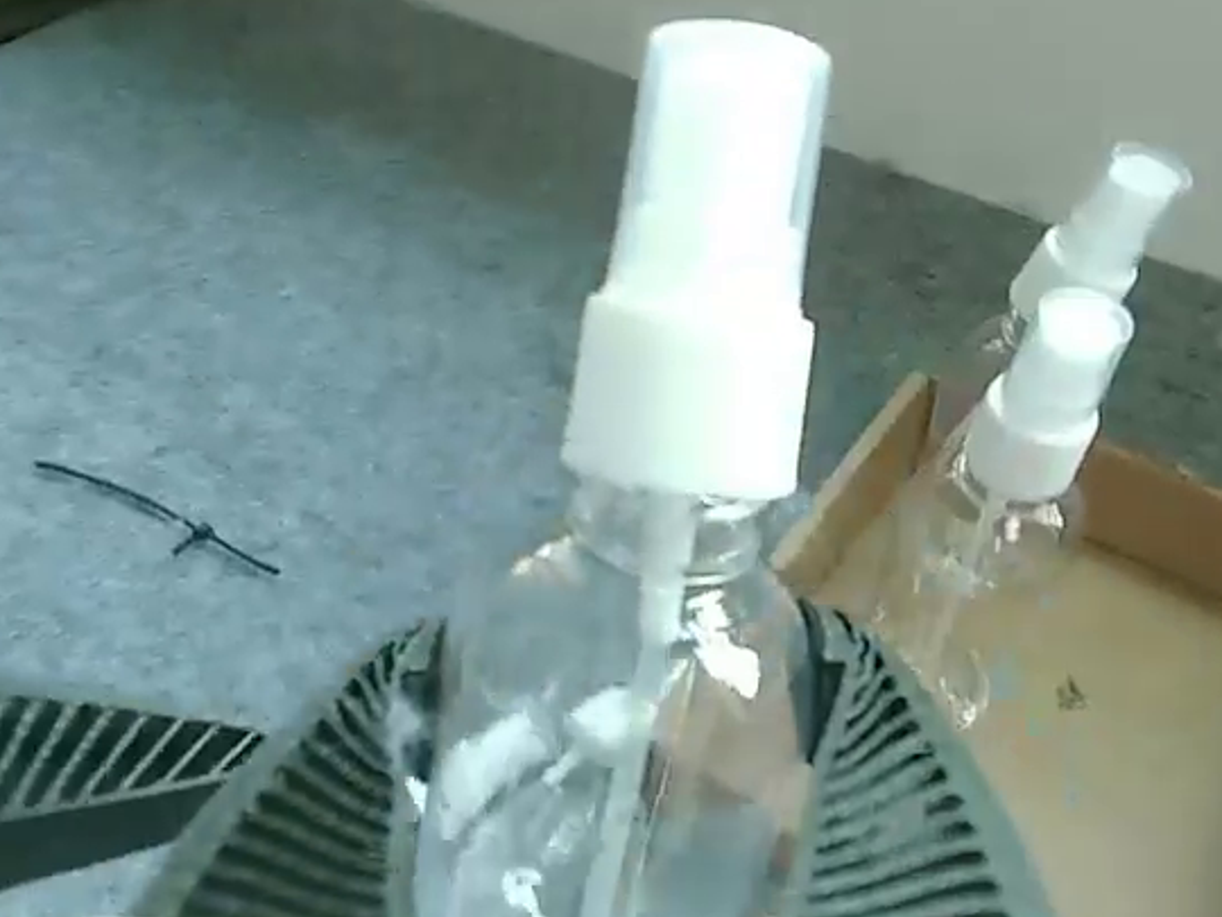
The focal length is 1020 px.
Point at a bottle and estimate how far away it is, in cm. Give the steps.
Pixel: (990, 515)
Edge pixels: (938, 459), (1077, 535)
Apparent size = √((1077 − 938)² + (535 − 459)²) = 158 px
True size ≈ 3.4 cm
Distance from the camera = focal length × true size / apparent size = 1020 × 3.4 / 158 = 21.9 cm
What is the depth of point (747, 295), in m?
0.085
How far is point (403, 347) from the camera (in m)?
0.394
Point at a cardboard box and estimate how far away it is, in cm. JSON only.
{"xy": [1182, 791], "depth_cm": 27.0}
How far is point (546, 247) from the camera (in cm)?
43.3
